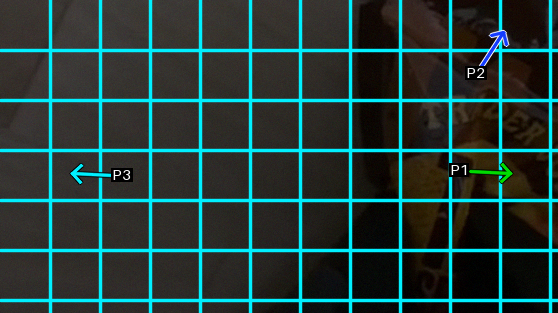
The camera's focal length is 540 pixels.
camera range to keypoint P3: 11.5 cm
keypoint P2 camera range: 9.1 cm
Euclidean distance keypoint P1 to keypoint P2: 2.5 cm
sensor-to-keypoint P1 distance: 9.3 cm
